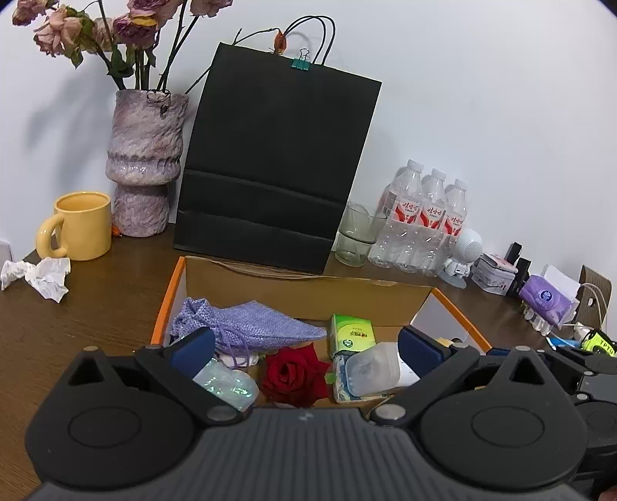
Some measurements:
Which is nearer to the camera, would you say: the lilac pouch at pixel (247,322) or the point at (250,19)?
the lilac pouch at pixel (247,322)
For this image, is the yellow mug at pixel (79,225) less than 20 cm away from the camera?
nope
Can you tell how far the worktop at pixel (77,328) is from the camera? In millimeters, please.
roughly 227 mm
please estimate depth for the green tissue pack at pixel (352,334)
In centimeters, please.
roughly 32.1 cm
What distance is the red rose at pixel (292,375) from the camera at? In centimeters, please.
roughly 22.1 cm
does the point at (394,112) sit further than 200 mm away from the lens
yep
